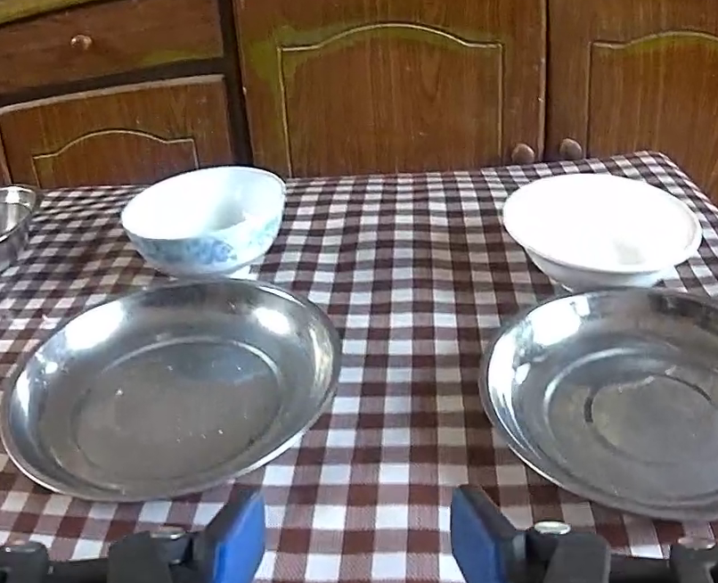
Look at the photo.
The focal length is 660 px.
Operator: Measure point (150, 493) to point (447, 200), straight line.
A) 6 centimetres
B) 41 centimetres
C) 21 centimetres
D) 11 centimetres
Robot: B)
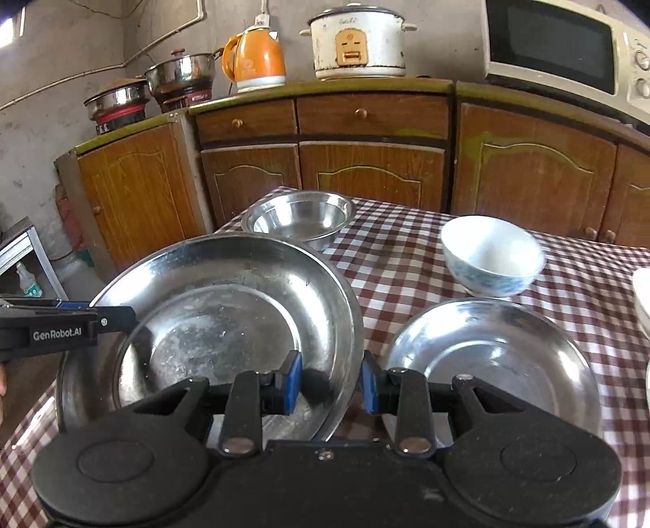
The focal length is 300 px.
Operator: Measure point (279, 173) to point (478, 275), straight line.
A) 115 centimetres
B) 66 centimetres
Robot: B)
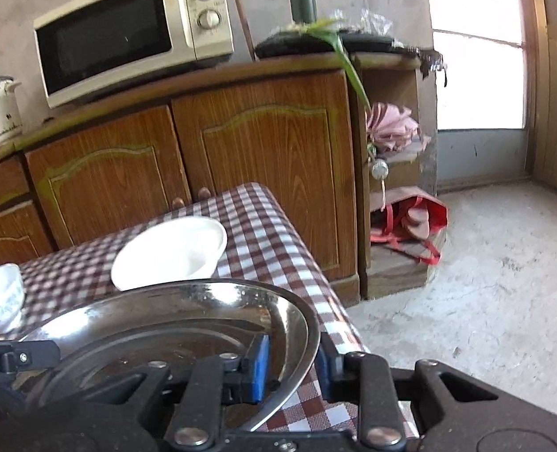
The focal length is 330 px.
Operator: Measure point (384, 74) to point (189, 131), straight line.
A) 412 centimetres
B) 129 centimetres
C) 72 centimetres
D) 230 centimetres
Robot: C)
